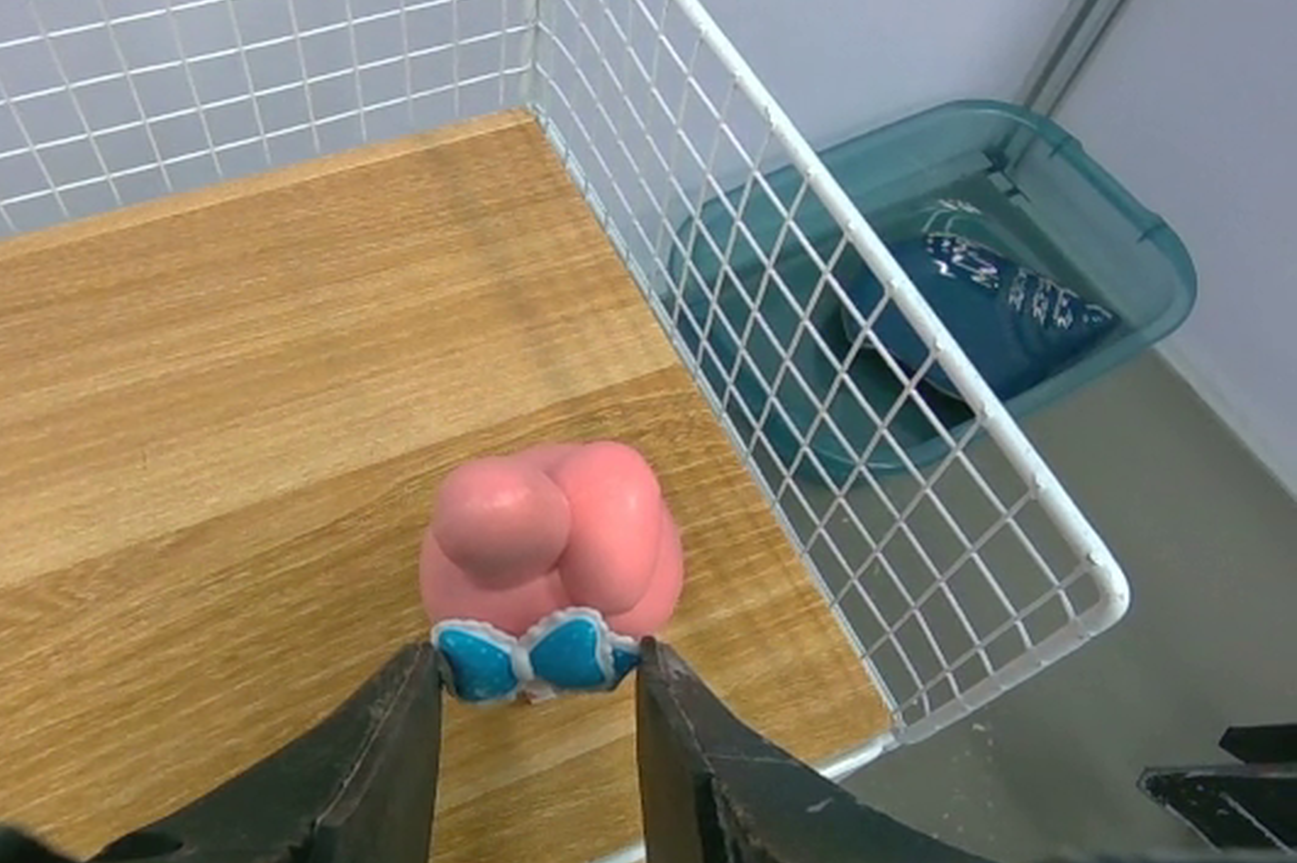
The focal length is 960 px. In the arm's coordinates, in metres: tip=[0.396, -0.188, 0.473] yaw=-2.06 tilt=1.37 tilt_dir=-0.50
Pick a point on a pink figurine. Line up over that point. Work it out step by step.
Pink figurine: pixel (552, 561)
Spot straight below the gripper: (535, 667)
Offset right in the image ≈ 0.002 m
Offset up in the image ≈ 0.011 m
Image right, in the arm's axes = (cos(yaw), sin(yaw)) = (cos(-2.06), sin(-2.06)) = (-0.470, -0.883)
Image up, in the arm's axes = (-sin(yaw), cos(yaw)) = (0.883, -0.470)
Move = offset right * image right + offset up * image up = 0.002 * (-0.470, -0.883) + 0.011 * (0.883, -0.470) = (0.009, -0.007) m
New position = tip + move = (0.396, -0.188) + (0.009, -0.007) = (0.405, -0.195) m
Length of the move = sqrt(0.009^2 + (-0.007)^2) = 0.011 m
Lined up to begin with (within 0.02 m)? 0.011 < 0.02, so yes
